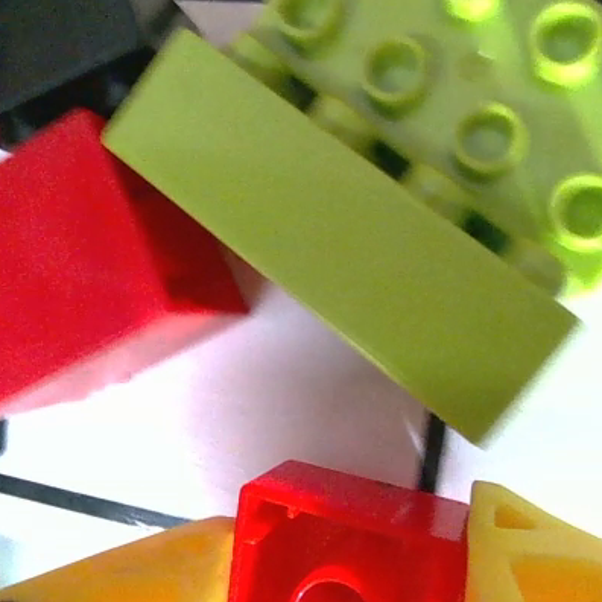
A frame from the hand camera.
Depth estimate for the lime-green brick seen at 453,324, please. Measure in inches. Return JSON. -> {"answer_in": 3}
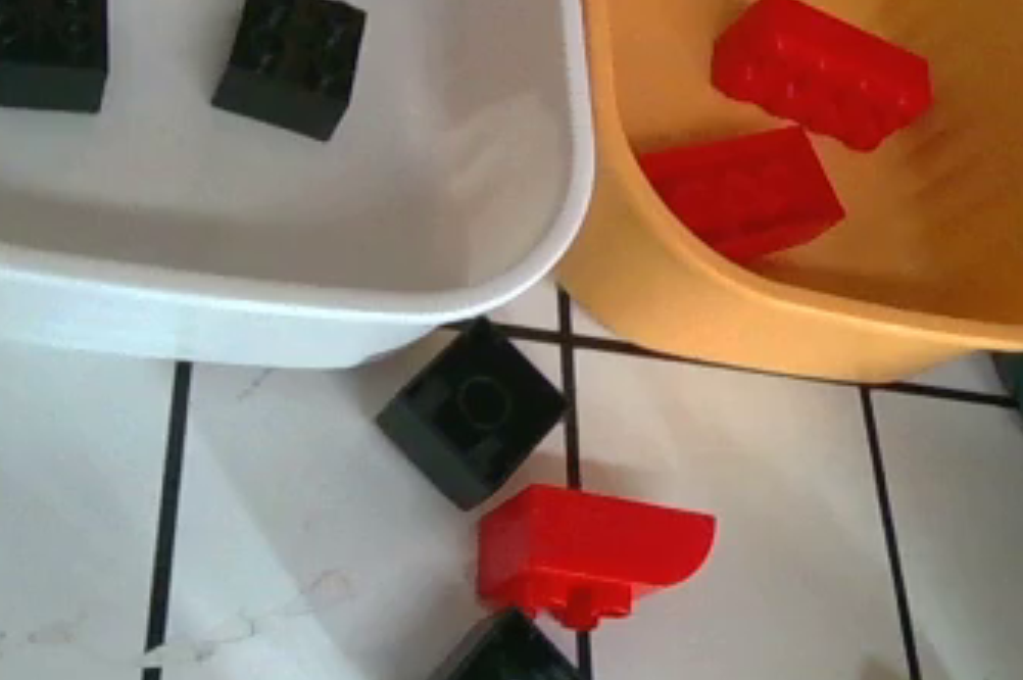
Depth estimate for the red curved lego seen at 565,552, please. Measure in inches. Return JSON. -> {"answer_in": 10}
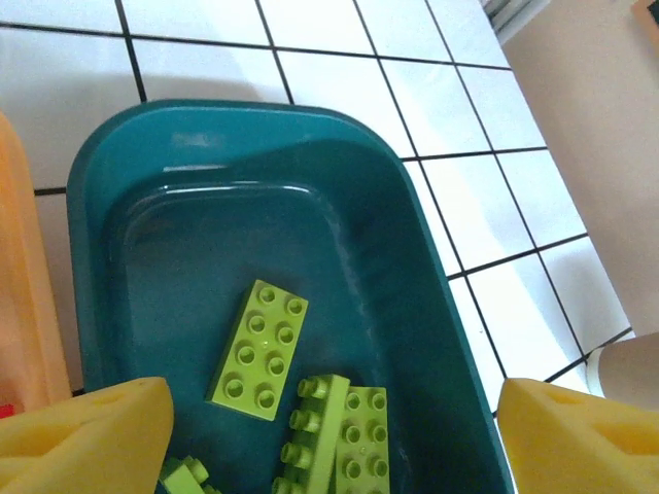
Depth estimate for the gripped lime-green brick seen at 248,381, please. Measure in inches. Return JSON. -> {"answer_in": 8}
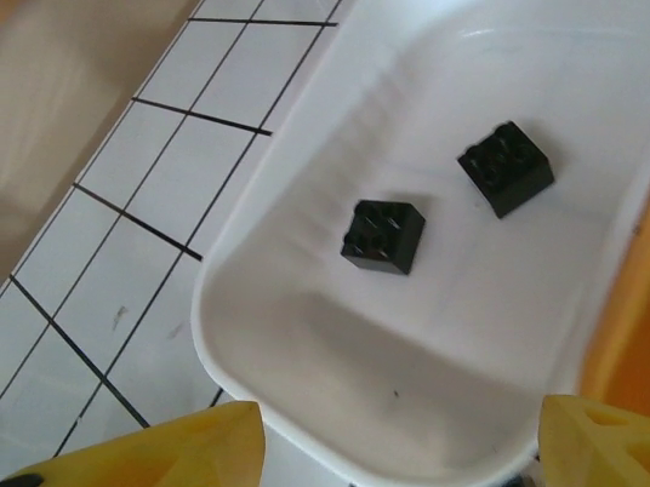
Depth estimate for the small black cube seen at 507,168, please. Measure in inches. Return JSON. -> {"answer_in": 8}
